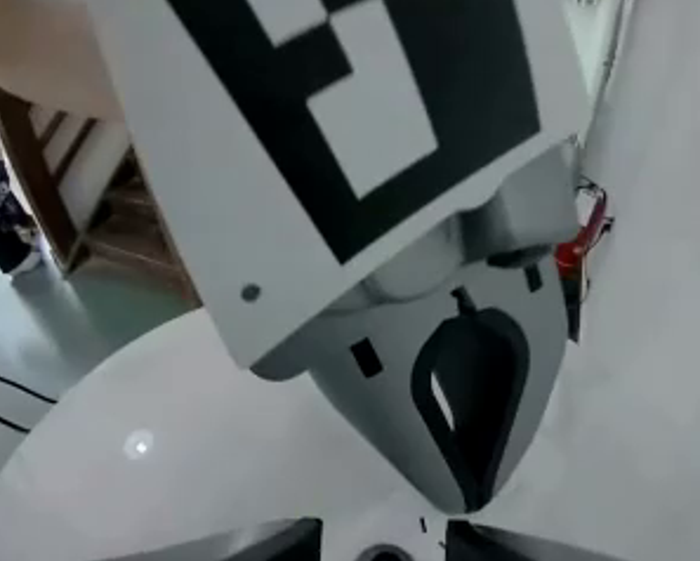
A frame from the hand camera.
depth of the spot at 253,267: 71 millimetres
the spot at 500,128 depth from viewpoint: 77 millimetres
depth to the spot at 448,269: 107 millimetres
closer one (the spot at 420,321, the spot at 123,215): the spot at 420,321
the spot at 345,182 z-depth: 72 millimetres
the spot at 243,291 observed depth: 73 millimetres
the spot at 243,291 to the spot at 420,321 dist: 63 millimetres
